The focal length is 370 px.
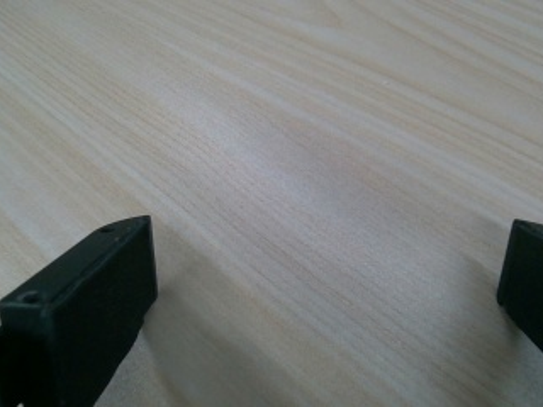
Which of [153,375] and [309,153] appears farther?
[309,153]

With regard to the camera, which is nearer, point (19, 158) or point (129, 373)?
point (129, 373)

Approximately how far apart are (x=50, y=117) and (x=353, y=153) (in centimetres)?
10.7

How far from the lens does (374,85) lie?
0.133 meters

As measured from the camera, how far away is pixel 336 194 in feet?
0.373

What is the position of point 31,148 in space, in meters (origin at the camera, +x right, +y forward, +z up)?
(-0.081, 0.128, 0.019)

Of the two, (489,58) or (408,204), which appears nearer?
(408,204)

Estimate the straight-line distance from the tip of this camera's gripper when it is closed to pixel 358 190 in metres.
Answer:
0.017

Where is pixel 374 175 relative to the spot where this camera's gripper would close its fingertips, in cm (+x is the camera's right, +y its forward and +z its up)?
(1.8, 0.4, 1.5)

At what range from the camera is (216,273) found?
105mm

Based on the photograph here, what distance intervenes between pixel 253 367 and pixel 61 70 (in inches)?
5.07

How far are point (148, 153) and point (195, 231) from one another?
3.4 cm

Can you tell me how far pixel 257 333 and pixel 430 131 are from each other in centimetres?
8.6

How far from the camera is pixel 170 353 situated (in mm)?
96

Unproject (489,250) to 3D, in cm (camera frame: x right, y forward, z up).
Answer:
(6.3, 10.3, -1.4)

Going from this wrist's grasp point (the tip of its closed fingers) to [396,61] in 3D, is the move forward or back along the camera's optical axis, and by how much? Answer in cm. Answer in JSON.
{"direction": "forward", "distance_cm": 2.5}

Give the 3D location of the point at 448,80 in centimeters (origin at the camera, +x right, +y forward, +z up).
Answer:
(6.5, 13.2, 4.5)

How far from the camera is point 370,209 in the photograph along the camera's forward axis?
11.1 cm

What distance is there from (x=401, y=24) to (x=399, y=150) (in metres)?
0.062

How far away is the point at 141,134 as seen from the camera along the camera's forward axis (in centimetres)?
12.8

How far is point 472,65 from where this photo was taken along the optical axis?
0.135 m

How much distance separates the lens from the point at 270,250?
0.107m

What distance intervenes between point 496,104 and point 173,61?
11.9 cm

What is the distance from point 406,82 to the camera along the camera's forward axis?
132mm

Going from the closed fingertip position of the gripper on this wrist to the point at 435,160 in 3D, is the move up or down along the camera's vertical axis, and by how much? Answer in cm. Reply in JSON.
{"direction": "up", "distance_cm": 2.1}
